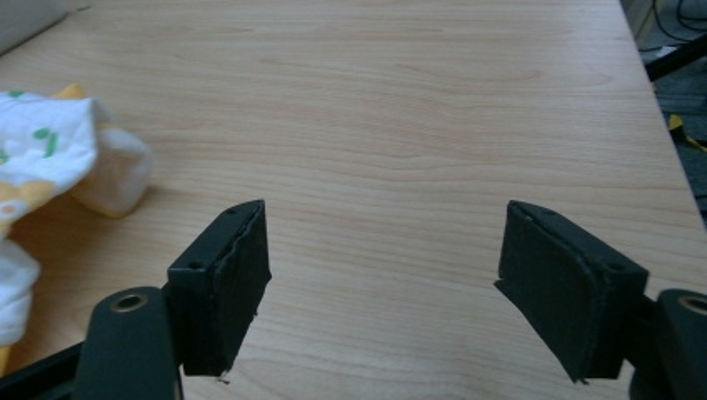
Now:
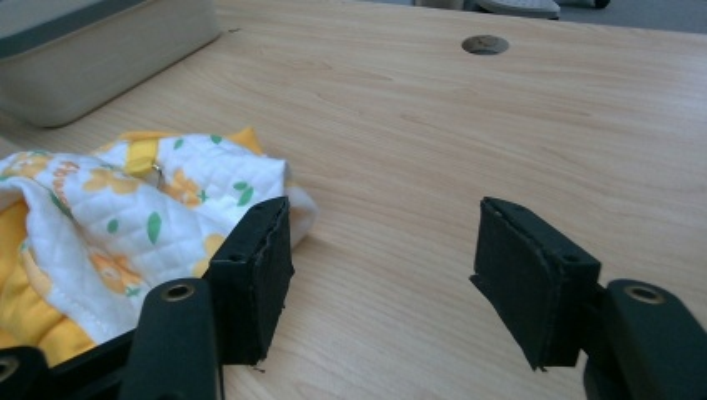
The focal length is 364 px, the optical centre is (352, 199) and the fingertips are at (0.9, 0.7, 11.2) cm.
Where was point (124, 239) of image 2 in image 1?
out of view
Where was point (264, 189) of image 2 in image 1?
[69, 131]
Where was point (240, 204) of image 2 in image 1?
[47, 155]
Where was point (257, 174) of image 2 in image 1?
[58, 116]
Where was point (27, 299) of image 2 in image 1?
out of view
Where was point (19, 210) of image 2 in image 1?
out of view
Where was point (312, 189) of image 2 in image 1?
[166, 143]
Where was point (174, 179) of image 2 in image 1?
out of view
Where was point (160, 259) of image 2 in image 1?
out of view
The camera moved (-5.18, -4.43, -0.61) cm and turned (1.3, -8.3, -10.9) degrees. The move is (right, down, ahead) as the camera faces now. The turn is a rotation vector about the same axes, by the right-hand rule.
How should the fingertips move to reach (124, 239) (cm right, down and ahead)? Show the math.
Match in image 1: out of view, so can't triangulate
Depth by eye ~ 17.0 cm
Right of the camera ~ -10.8 cm
Down from the camera ~ 1.9 cm
Offset = (right, down, depth) - fingertips = (-10.8, 1.9, 17.0) - (0.9, 0.7, 11.2) = (-11.7, 1.2, 5.8) cm
If I closed now, would that point be between the fingertips? no
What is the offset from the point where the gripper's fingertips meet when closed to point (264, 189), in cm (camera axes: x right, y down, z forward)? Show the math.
Match in image 1: (69, 131)
Lens distortion: small
With the camera's turn undone = (69, 131) rotated by (-1.3, 8.3, 10.9) degrees = (161, 103)
Disparity in x = 161 - 264 = -103 px
Pixels from centre = 161 - 352 = -191 px
Depth = (focal length * move right - pixels from centre * move ahead) / disparity = (364 * (-5.18) - (-191) * (-0.61)) / (-103) = (-1885.52 - 116.51) / (-103) = -2002.03 / (-103) = 19.4 cm
Right of the camera = (x - centre x) * depth / focal length = (264 - 352) * 19.4 / 364 = -4.7 cm
Down from the camera = (y - centre y) * depth / focal length = (189 - 199) * 19.4 / 364 = -0.5 cm
Offset = (right, down, depth) - fingertips = (-4.7, -0.5, 19.4) - (0.9, 0.7, 11.2) = (-5.6, -1.2, 8.2) cm
If I closed now, would that point be between the fingertips? no
